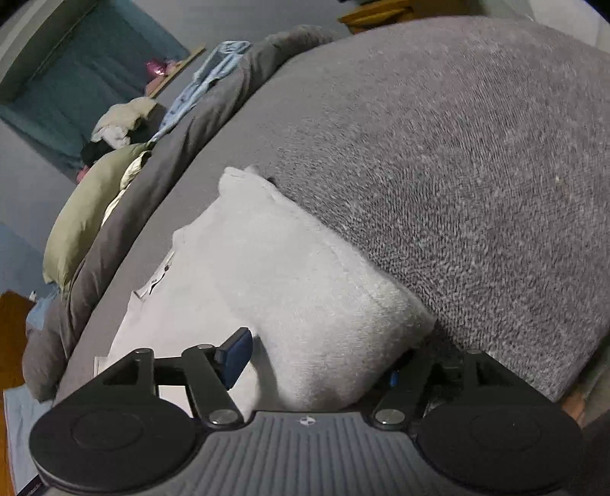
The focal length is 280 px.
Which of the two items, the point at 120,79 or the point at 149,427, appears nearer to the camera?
the point at 149,427

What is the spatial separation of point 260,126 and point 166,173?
0.433 metres

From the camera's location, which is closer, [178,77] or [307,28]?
[307,28]

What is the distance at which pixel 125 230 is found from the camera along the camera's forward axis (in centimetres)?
76.9

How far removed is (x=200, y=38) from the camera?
1.815m

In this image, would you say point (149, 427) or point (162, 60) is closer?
point (149, 427)

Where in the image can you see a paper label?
(158, 280)

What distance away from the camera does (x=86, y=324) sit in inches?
33.03

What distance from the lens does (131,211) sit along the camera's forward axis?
759 mm

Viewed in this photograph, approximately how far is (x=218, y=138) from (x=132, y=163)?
607 millimetres

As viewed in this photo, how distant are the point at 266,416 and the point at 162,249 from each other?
499 mm

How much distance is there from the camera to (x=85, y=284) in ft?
2.585

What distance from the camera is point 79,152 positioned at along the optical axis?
187.1 cm

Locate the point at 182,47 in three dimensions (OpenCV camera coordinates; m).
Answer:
(-1.085, -1.979, 1.808)

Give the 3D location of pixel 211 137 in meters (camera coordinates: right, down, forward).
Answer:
(-0.277, -0.389, 0.760)

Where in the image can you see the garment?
[305, 289]

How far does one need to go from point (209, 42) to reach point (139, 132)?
1.042m

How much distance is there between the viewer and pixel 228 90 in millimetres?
726

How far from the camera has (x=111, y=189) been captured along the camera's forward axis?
0.971 metres

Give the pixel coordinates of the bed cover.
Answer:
[457, 152]
